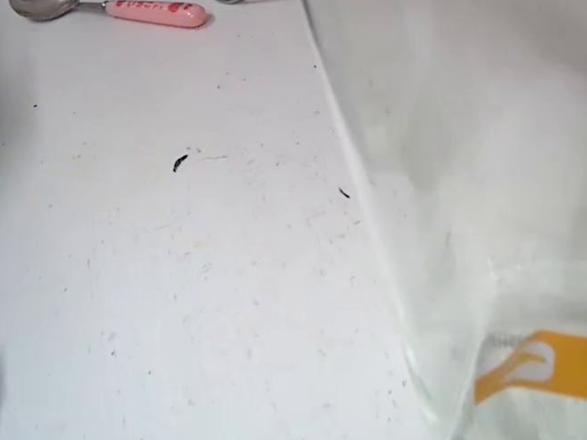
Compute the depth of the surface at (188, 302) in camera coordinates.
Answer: The surface at (188, 302) sits about 26.5 cm away.
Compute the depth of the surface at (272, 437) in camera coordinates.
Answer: The surface at (272, 437) sits about 21.7 cm away.
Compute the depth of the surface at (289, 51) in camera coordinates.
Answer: The surface at (289, 51) sits about 34.8 cm away.
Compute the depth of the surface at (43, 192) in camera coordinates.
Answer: The surface at (43, 192) sits about 34.5 cm away.
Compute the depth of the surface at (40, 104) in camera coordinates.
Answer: The surface at (40, 104) sits about 40.1 cm away.
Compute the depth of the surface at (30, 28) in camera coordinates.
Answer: The surface at (30, 28) sits about 47.5 cm away.
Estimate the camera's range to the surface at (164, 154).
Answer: Somewhere near 33.0 cm.
